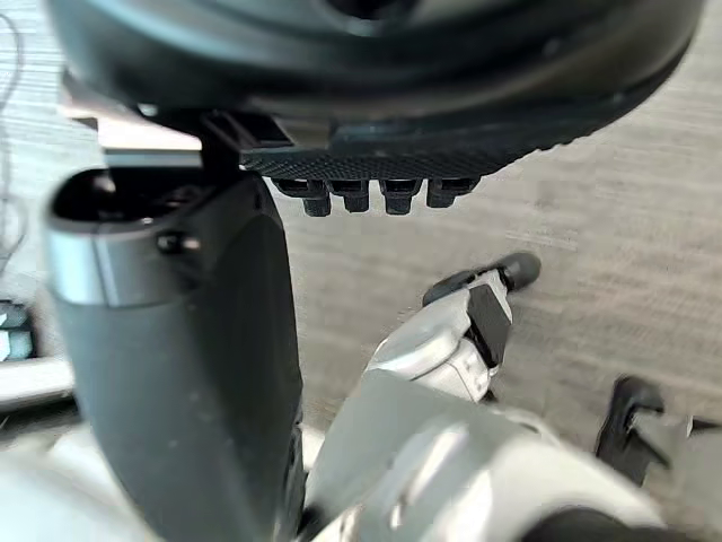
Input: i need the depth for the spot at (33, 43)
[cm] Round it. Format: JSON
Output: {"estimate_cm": 80}
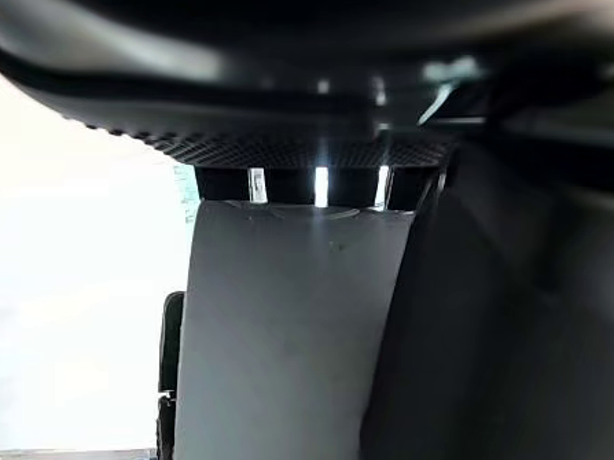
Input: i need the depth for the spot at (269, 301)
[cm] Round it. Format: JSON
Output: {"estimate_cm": 8}
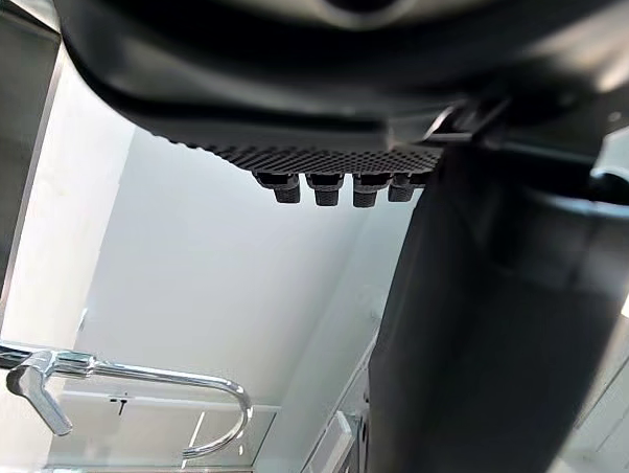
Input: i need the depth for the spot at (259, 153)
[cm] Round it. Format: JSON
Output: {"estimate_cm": 8}
